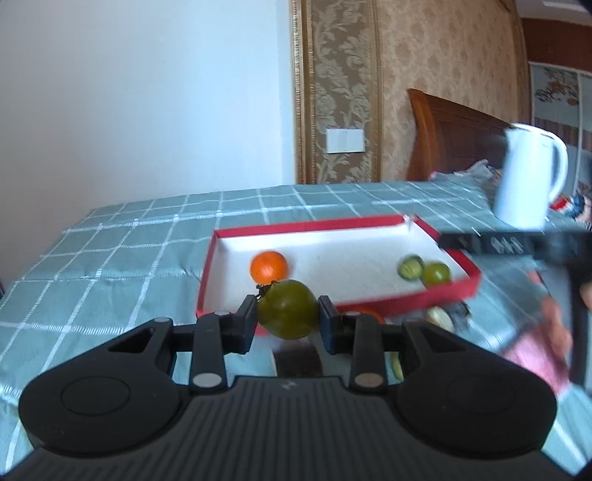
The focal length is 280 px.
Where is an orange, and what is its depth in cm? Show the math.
Position in the image: (268, 266)
Endpoints: (250, 273), (286, 261)
Span in the image = sqrt((286 - 250)^2 + (273 - 261)^2) = 38 px
Real span: about 4.3 cm
Distance = focal length * real span / span in the image = 280 * 4.3 / 38 = 31.7 cm
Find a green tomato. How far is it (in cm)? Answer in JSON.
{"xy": [286, 309], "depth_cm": 13.1}
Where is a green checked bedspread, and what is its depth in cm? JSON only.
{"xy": [128, 266], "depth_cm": 35.9}
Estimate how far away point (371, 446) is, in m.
0.04
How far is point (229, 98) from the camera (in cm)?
82.1
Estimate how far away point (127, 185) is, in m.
0.78
